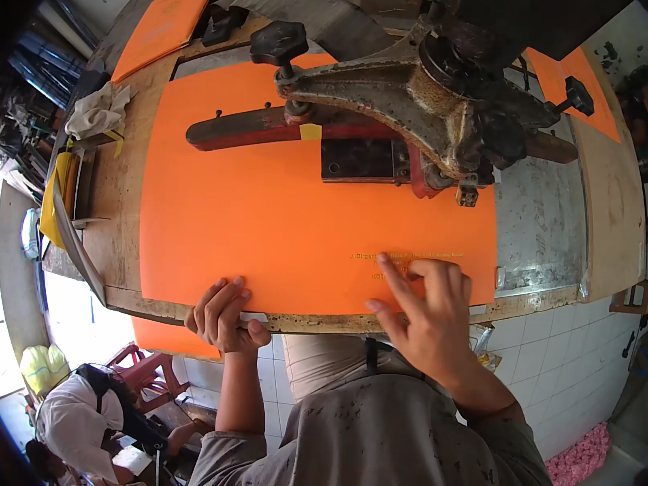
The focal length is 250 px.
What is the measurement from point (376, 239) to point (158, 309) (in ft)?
1.07

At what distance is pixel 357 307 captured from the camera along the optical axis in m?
0.29

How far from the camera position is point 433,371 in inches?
9.13

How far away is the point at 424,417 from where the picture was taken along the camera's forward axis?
0.856 ft

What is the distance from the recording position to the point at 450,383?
0.23 meters

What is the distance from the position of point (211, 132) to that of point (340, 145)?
0.14 m

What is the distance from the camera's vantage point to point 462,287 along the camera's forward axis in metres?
0.23

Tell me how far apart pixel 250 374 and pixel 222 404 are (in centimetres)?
10.0

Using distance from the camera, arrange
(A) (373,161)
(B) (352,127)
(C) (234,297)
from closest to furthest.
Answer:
(B) (352,127), (A) (373,161), (C) (234,297)

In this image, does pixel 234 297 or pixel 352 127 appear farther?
pixel 234 297

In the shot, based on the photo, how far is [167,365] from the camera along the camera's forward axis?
1.05 m

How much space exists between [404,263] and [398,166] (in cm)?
11.4

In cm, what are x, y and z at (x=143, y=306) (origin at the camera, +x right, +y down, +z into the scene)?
(-28.6, 9.8, 30.7)

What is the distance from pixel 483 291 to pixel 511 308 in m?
0.07

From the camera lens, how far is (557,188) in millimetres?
265

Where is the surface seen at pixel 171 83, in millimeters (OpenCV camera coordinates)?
(-269, -270, 302)

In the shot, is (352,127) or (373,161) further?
(373,161)

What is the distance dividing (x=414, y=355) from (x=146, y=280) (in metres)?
0.37

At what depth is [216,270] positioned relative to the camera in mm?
297

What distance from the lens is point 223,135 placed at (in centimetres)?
21.8

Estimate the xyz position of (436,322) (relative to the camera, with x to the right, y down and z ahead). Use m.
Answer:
(0.110, 0.079, 0.219)

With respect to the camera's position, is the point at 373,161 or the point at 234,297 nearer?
the point at 373,161

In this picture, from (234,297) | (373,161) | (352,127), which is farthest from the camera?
(234,297)
